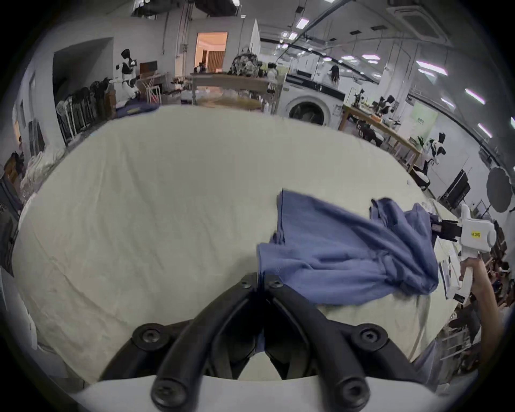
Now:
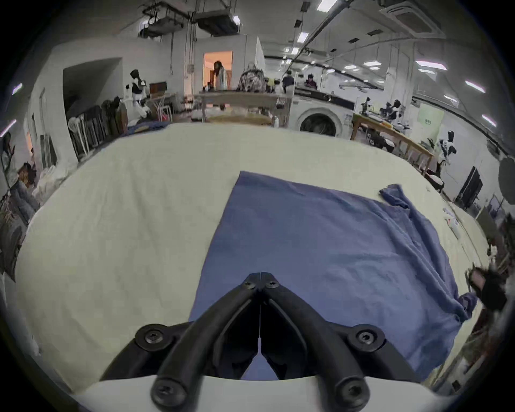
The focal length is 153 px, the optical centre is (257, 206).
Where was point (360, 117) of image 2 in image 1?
[350, 109]
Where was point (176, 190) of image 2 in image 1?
[170, 170]
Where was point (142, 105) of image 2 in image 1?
[132, 85]
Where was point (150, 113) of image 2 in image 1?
[139, 94]
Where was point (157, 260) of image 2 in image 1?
[154, 230]
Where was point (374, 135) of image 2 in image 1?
[363, 127]
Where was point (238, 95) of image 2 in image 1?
[229, 78]
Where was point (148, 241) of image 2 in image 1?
[146, 215]
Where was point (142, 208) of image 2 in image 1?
[139, 186]
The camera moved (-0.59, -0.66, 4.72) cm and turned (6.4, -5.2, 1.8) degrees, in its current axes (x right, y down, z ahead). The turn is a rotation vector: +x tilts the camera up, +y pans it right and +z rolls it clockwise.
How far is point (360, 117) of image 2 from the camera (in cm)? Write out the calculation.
In image 1: (350, 109)
Lens distortion: too large to triangulate
Depth ~ 106.7 cm
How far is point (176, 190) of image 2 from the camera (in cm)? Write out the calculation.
In image 1: (170, 170)
Lens distortion: too large to triangulate
Depth ~ 29.8 cm
